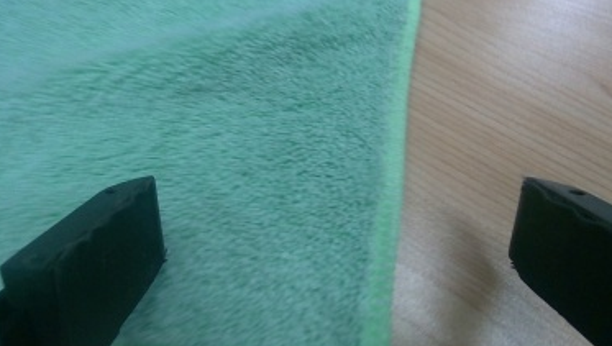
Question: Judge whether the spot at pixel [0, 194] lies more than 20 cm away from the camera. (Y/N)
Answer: N

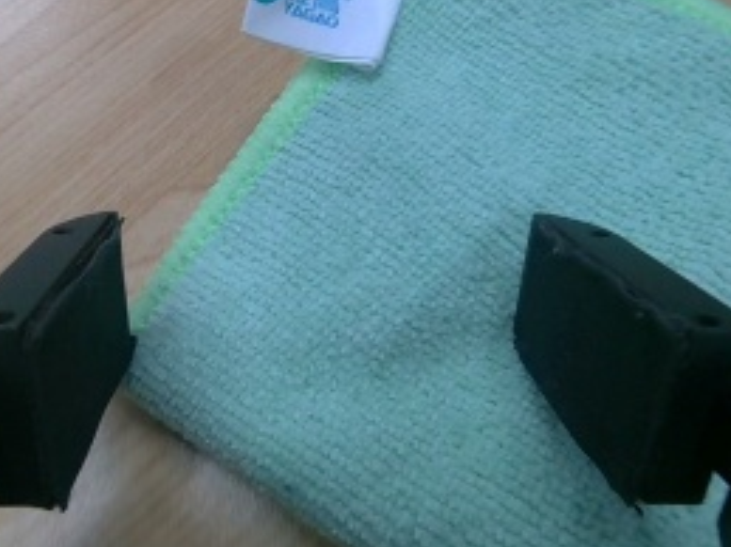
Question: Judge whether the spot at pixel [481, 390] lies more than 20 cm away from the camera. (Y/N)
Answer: N

